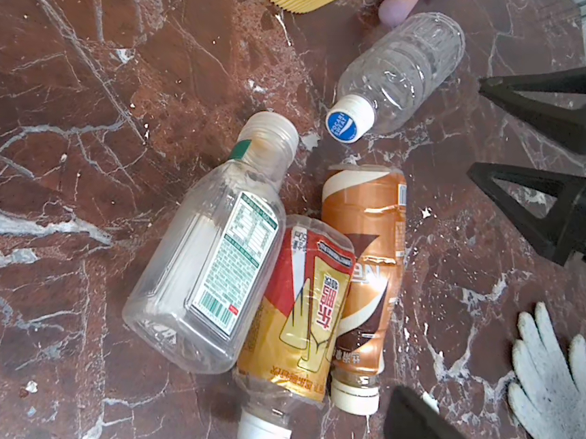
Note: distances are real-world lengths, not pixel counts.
distance from the point at (x=43, y=214) to the point at (x=72, y=140) is roughly 4.5 cm
The distance of the point at (x=44, y=411) from the point at (x=379, y=77) is about 32.2 cm.
Relative to the camera, the point at (x=43, y=214) sits at a depth of 24.0 cm.
The z-distance from the camera to the point at (x=44, y=411) is 23.8 cm.
